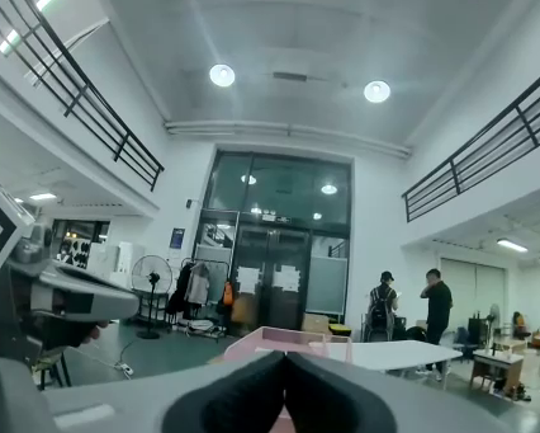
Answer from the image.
How far away does the surface at 214,236 sit from the point where this was shot, in cm? Tell me briefly. Answer: Roughly 412 cm from the viewpoint.
How far away does the surface at 155,207 sit from the point where this was shot, in cm? Tell me briefly. Answer: Roughly 411 cm from the viewpoint.
How far away does the surface at 127,235 sit from the point where this was shot, in cm? Tell me briefly. Answer: Roughly 395 cm from the viewpoint.
